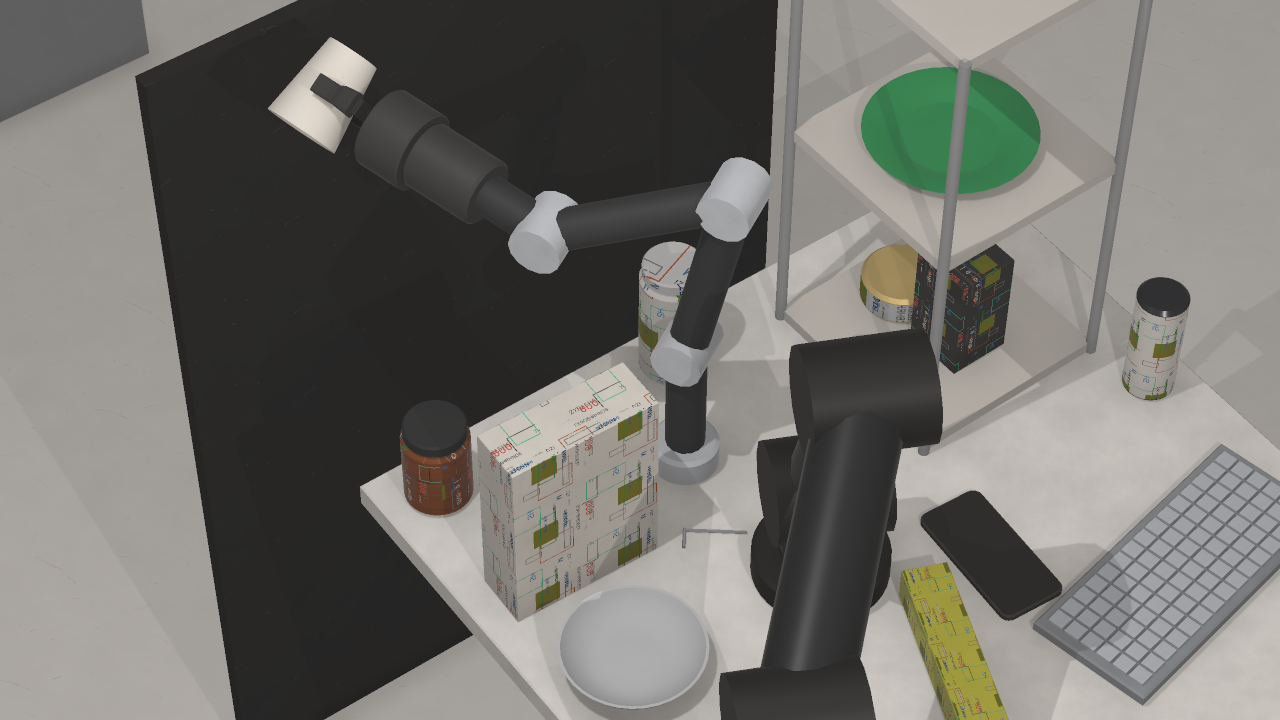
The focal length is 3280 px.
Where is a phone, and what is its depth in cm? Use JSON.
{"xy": [991, 555], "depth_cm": 317.2}
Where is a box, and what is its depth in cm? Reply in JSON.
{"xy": [967, 305], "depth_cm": 324.6}
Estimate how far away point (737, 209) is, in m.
2.92
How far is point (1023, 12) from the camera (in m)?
2.91
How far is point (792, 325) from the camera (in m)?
3.37
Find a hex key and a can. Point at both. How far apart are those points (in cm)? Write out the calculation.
Hex key: pixel (708, 531), depth ≈ 319.8 cm
Can: pixel (1155, 338), depth ≈ 323.8 cm
Gap across the image ≈ 48.0 cm
Depth gap = 323.8 − 319.8 = 4.0 cm
Distance = √(gap across the image² + depth gap²) = √(48.0² + 4.0²) = 48.2 cm
